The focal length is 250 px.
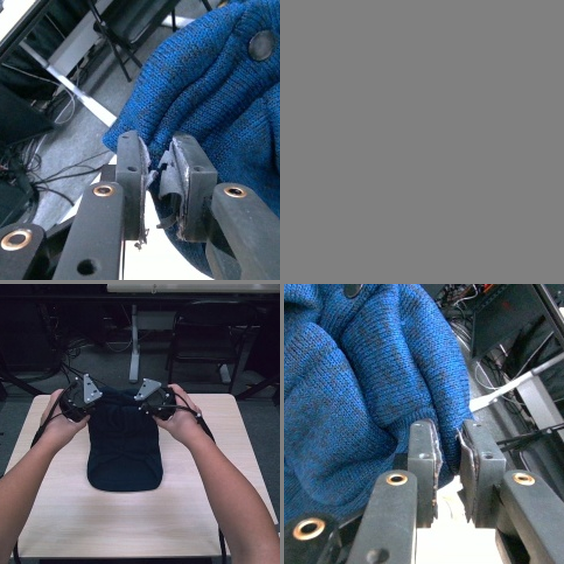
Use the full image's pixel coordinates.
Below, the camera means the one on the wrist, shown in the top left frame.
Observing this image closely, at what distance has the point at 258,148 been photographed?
0.13 meters

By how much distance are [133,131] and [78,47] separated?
5.182 ft

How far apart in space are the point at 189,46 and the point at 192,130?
0.04 metres

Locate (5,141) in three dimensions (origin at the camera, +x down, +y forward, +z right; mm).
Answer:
(13, 1819, -986)

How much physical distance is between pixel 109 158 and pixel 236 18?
1314 millimetres

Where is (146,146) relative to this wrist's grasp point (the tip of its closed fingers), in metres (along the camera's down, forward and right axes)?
(-0.005, 0.002, -0.004)

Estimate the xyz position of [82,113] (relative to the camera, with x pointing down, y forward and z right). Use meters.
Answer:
(-0.183, 1.755, -0.403)

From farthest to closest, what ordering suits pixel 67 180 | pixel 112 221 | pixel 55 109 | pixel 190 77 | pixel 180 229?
pixel 55 109
pixel 67 180
pixel 190 77
pixel 180 229
pixel 112 221

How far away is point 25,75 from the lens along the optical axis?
5.760 ft

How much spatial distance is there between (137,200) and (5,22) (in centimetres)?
119.2

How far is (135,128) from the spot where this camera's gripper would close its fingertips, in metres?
0.02

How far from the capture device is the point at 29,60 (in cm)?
173.8

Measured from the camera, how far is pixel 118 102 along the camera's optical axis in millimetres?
1589

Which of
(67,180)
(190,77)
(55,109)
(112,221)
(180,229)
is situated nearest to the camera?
(112,221)

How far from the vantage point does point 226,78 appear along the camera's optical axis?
5.01 inches

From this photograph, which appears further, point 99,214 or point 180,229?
point 180,229

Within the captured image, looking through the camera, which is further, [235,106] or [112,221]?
[235,106]

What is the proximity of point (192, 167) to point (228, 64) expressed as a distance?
68mm

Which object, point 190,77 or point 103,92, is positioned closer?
point 190,77

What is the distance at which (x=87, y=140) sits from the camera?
1.59 m

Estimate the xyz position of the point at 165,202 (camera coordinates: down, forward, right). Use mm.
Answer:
(23, 93, 9)

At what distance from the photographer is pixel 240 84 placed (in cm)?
12.7

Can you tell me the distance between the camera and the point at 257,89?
0.421 feet

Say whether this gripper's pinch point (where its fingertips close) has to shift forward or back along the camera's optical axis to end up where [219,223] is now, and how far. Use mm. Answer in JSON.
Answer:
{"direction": "back", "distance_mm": 46}

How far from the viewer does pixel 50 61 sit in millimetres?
1510

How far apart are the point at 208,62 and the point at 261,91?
0.03 m

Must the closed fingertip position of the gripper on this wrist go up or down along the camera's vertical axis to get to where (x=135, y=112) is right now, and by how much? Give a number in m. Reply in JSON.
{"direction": "up", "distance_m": 0.020}
